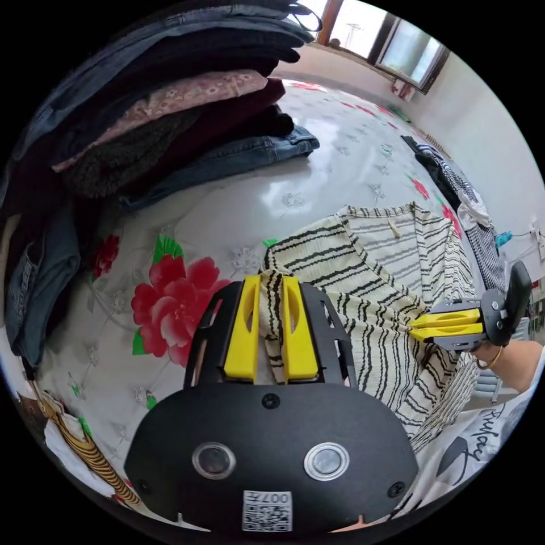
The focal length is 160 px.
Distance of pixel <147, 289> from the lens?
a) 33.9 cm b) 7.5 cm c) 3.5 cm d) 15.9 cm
d) 15.9 cm
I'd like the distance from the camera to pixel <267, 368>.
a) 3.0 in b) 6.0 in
b) 6.0 in
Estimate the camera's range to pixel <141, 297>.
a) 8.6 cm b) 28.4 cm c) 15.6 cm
c) 15.6 cm
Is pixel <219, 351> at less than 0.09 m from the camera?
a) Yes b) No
a) Yes
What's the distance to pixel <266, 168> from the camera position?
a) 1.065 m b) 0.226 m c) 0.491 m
b) 0.226 m
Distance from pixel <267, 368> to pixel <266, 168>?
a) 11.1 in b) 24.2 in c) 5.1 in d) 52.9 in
a) 11.1 in
